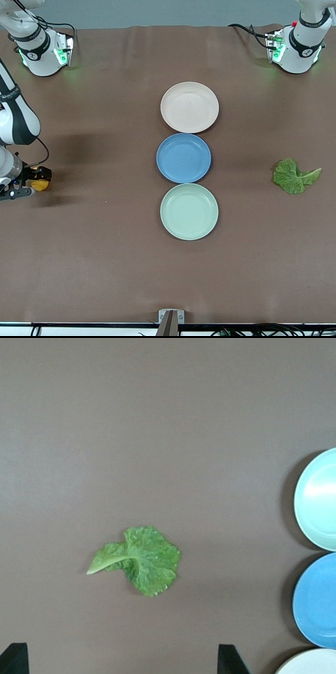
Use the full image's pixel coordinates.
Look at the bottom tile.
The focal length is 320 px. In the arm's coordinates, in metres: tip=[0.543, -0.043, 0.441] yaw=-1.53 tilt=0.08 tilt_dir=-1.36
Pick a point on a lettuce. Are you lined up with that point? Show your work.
Lettuce: pixel (139, 559)
Spot straight below the gripper: (119, 558)
Error right in the image ~ 0.037 m
Error up in the image ~ -0.004 m
Image right, in the arm's axes = (cos(yaw), sin(yaw)) = (cos(-1.53), sin(-1.53)) = (0.041, -0.999)
Image up, in the arm's axes = (-sin(yaw), cos(yaw)) = (0.999, 0.041)
Move = error right * image right + error up * image up = 0.037 * (0.041, -0.999) + (-0.004) * (0.999, 0.041) = (-0.002, -0.037) m
Target = tip + move = (0.543, -0.043) + (-0.002, -0.037) = (0.541, -0.080) m
Length of the move = sqrt((-0.002)**2 + (-0.037)**2) = 0.037 m
Lined up (within 0.02 m)? 0.037 >= 0.02, so no
